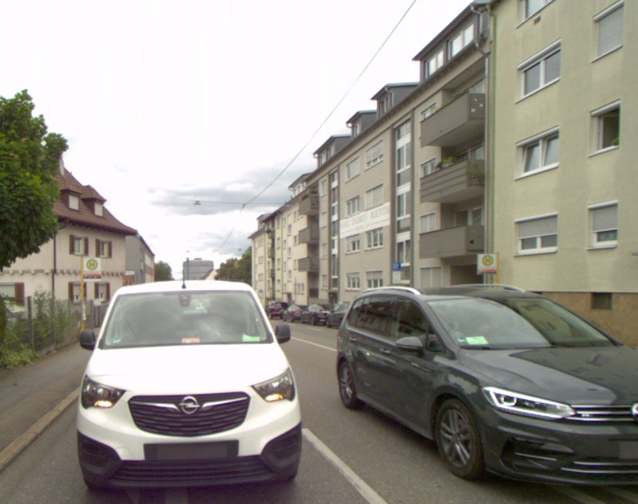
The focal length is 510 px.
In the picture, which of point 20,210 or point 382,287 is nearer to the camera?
point 20,210

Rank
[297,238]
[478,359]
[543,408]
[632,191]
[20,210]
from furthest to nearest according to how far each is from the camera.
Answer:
[297,238] > [632,191] > [20,210] > [478,359] > [543,408]

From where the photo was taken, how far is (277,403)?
371 cm

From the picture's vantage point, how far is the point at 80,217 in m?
28.8

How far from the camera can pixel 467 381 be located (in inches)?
180

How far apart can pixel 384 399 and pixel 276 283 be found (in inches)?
2542

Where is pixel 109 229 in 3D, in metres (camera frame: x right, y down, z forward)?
(-14.18, -1.61, 32.28)

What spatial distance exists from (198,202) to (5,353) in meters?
25.1

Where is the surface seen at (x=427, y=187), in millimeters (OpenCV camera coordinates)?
(4760, -2968, 26943)

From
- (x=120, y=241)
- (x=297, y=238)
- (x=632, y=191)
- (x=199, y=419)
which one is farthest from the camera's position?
(x=297, y=238)

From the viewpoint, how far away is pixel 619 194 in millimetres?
17761

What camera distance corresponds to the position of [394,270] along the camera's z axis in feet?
91.5

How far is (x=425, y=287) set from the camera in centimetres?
2913

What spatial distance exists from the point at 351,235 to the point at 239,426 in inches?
1455

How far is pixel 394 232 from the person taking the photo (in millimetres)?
32763

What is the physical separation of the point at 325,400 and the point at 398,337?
111 inches

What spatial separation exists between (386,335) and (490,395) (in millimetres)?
1933

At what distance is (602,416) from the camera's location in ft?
13.3

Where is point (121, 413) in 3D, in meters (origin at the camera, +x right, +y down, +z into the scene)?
(-1.35, 1.10, 3.18)

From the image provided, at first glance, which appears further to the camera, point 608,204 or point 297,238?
point 297,238

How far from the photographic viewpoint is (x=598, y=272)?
18293 mm

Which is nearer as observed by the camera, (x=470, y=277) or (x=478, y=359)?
(x=478, y=359)

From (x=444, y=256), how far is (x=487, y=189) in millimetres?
3273
